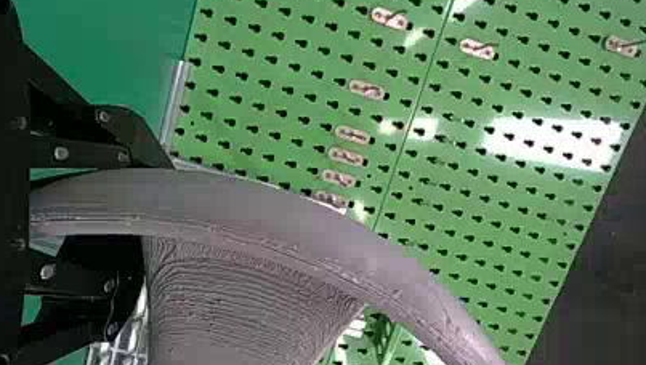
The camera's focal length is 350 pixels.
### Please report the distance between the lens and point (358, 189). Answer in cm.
73.7

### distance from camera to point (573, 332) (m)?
1.046

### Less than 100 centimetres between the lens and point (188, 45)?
yep

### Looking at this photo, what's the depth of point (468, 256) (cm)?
77.8

